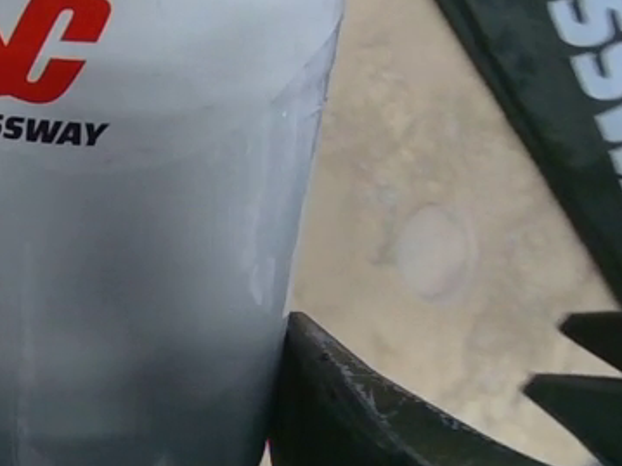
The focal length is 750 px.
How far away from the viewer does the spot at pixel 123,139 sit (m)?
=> 0.08 metres
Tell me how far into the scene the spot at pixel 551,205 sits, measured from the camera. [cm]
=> 60 centimetres
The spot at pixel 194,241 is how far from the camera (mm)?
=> 95 millimetres
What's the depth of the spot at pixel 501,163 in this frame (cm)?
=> 56 centimetres
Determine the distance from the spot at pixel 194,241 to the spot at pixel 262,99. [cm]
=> 2 centimetres
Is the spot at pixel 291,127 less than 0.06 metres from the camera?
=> no
